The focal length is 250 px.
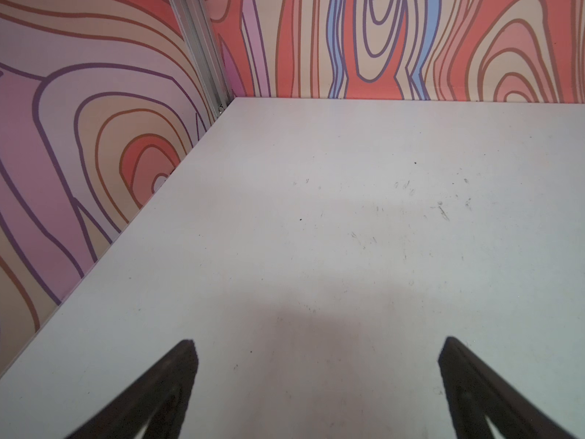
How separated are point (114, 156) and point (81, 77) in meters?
0.080

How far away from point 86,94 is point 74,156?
6.4 cm

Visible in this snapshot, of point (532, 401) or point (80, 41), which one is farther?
point (80, 41)

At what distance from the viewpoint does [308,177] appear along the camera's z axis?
0.279 meters

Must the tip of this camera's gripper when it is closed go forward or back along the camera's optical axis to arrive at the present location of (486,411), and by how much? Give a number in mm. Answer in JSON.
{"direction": "back", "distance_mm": 28}

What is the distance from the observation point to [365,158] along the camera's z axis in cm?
28.4

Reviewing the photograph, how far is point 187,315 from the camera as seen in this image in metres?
0.199

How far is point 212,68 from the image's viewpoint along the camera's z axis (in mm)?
426

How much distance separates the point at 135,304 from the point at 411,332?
215 mm

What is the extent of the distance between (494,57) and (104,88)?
506 millimetres

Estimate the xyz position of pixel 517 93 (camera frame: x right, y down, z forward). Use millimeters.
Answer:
(339, -178, 338)

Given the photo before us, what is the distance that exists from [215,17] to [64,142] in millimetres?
282

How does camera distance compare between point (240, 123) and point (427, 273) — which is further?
point (240, 123)

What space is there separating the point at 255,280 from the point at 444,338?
144mm

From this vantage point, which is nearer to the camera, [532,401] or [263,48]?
[532,401]

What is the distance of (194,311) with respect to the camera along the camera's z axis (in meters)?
0.200

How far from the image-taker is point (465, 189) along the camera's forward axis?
233mm

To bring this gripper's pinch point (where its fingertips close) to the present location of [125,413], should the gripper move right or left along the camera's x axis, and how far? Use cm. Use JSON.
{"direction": "left", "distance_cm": 4.9}

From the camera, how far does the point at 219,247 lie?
0.236 meters

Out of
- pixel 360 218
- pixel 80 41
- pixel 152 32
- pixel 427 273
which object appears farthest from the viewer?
pixel 152 32

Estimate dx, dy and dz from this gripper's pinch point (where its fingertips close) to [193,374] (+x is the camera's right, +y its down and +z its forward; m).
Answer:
(-0.045, 0.005, 0.003)

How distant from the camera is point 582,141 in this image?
24.9 cm

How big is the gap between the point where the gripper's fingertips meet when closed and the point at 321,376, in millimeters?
78

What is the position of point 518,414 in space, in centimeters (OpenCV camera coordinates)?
(5.7, 4.5, 5.7)

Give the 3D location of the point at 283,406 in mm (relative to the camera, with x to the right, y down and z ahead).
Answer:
(-5, 106, 151)

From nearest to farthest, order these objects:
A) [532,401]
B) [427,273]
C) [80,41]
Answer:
[532,401] < [427,273] < [80,41]

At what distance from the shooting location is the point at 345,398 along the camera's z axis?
0.148m
